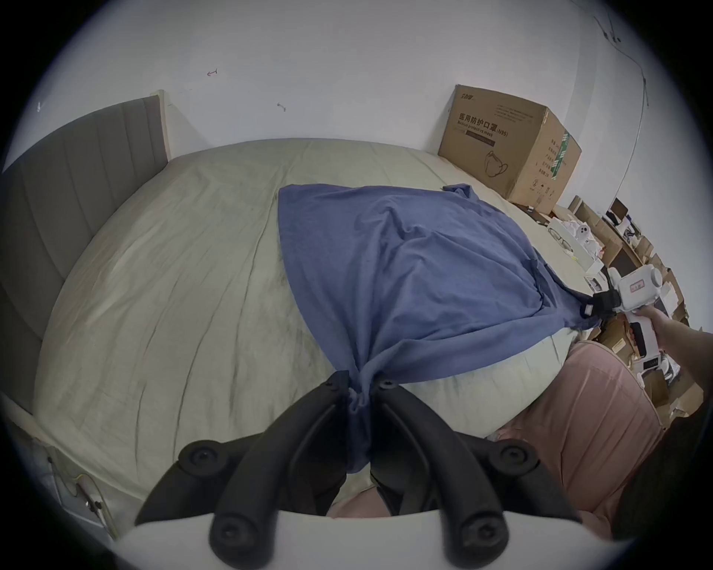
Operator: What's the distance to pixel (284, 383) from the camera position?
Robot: 6.6 in
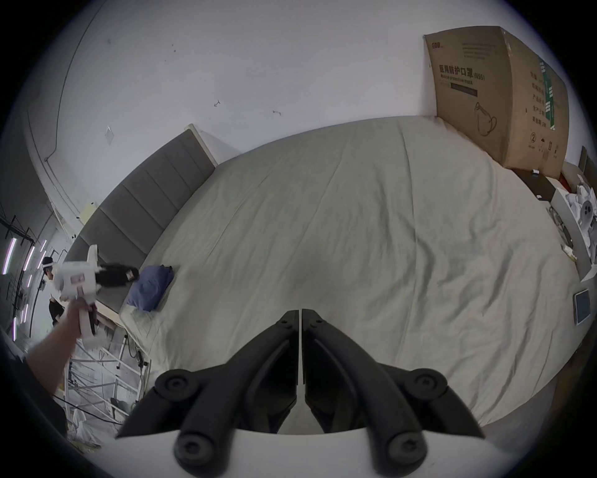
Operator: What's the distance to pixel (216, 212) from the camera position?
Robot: 23.5 in
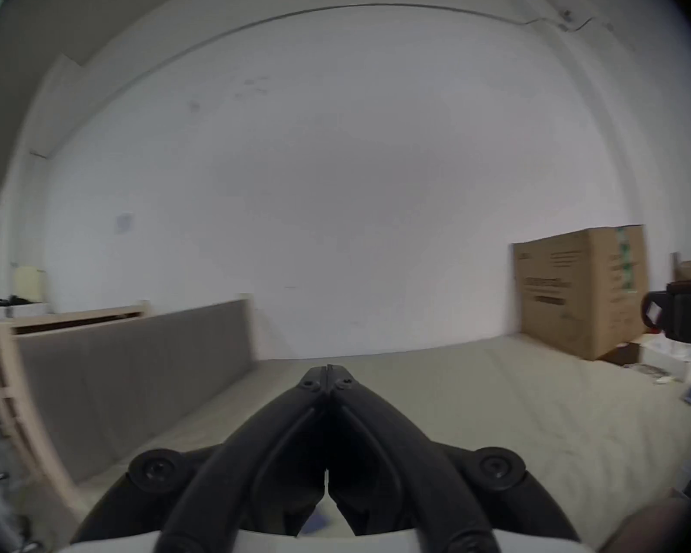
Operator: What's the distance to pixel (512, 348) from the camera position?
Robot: 36.9 in
